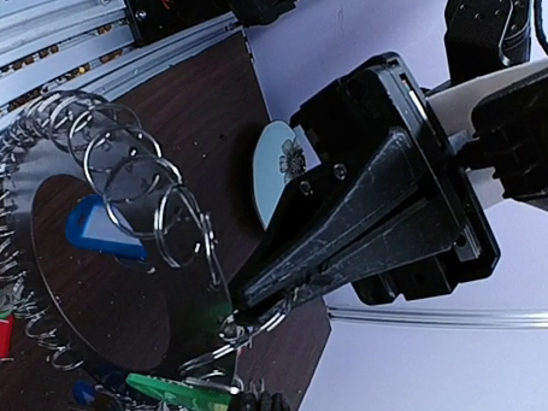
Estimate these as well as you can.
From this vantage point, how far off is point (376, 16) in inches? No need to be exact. 23 inches.
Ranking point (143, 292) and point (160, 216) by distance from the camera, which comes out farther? Point (143, 292).
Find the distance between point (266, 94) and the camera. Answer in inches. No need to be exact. 29 inches.
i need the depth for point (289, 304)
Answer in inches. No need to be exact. 5 inches.
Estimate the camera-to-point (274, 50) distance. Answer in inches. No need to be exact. 27 inches.
